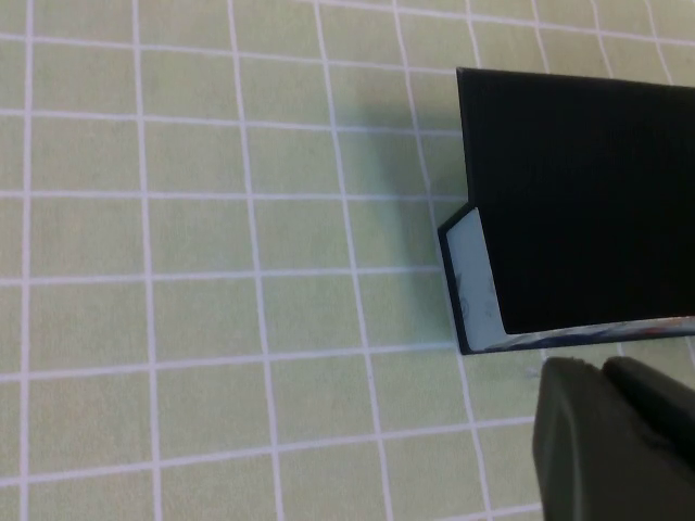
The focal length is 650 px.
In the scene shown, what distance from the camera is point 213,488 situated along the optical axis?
27.0 cm

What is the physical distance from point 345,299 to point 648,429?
234mm

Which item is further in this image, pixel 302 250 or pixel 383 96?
pixel 383 96

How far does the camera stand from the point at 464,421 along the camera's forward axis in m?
0.312

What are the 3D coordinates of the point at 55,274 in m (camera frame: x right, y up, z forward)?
(-0.123, -0.001, 0.281)

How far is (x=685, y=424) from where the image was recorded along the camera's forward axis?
85 mm

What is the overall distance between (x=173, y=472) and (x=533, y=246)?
7.41 inches

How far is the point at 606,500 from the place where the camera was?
0.065 meters

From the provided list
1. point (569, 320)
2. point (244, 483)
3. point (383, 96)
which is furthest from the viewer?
point (383, 96)

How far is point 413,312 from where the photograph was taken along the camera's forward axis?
32.4 cm

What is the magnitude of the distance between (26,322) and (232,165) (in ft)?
0.385

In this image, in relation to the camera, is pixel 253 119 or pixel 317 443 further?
pixel 253 119

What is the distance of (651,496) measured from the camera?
2.63 inches

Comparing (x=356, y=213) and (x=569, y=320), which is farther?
(x=356, y=213)

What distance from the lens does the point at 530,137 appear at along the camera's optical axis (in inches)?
12.75

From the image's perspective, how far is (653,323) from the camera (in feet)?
1.082

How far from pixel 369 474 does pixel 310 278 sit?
9.4cm

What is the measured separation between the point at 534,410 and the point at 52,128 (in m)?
0.265

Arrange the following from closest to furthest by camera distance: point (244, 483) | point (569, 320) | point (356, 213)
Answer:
point (244, 483) → point (569, 320) → point (356, 213)

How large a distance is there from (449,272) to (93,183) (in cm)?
17.6

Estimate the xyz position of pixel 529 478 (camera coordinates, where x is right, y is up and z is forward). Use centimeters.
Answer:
(8.7, -9.7, 31.2)

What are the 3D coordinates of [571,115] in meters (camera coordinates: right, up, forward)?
(0.116, 0.080, 0.336)

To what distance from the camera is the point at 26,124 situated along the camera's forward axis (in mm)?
300
